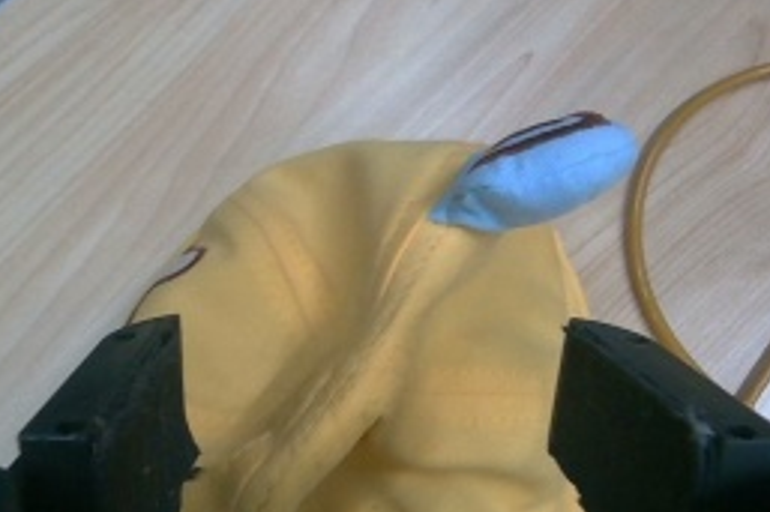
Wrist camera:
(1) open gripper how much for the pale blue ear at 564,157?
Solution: Maybe 17 mm.
